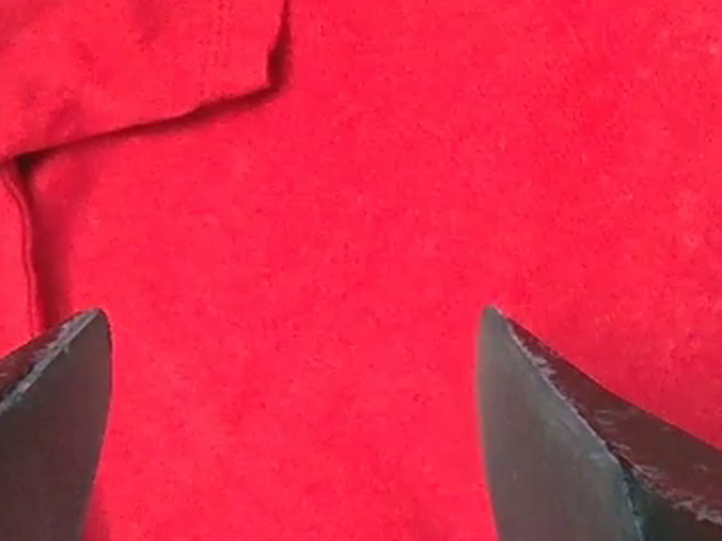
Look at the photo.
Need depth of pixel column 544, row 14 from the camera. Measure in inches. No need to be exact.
10 inches
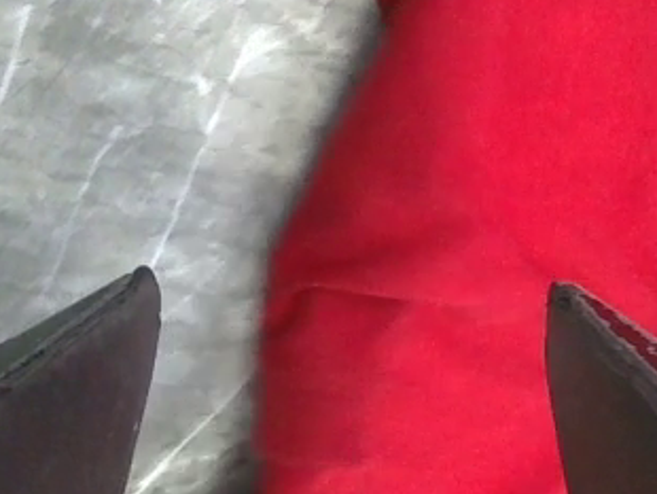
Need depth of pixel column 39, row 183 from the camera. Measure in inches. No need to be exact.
7 inches
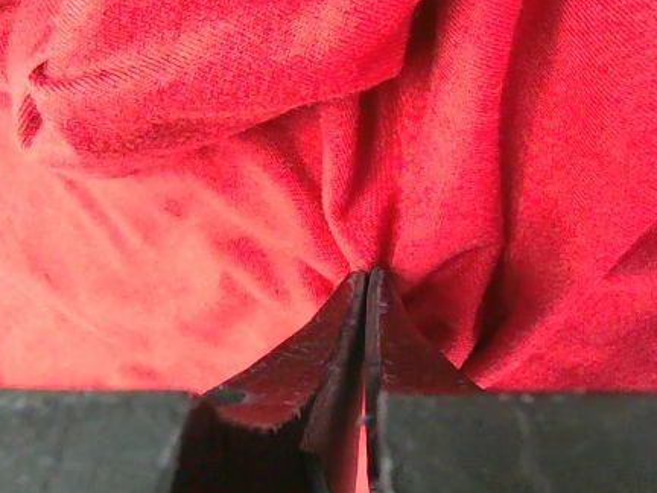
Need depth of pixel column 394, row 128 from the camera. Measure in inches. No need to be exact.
5 inches
